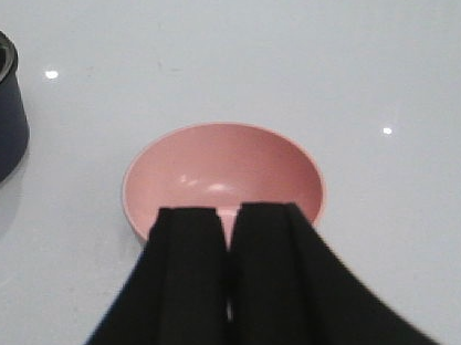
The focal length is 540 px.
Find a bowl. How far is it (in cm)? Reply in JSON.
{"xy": [220, 166], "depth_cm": 40.7}
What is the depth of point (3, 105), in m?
0.407
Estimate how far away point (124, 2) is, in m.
0.734
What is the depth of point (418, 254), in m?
0.384
